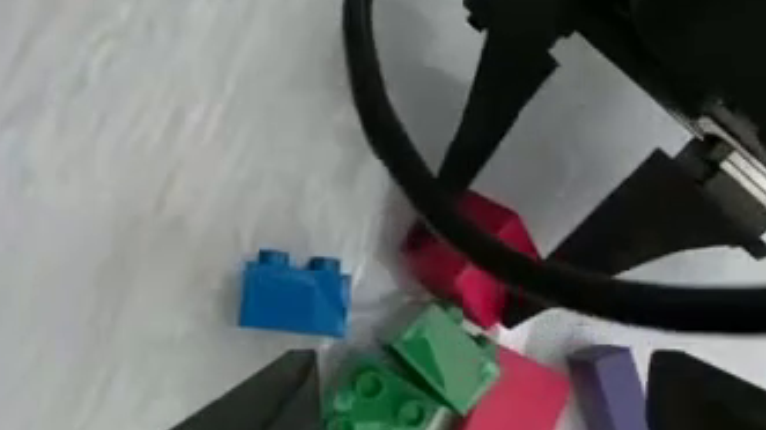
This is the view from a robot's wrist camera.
If I want a cropped picture showing the small green block at pixel x=445, y=354 without the purple bar at pixel x=605, y=373, should I cut from the right or left side?
right
If someone behind the camera can't find the purple bar at pixel x=605, y=373, should I say check to the left or right of the small green block at pixel x=445, y=354?
right
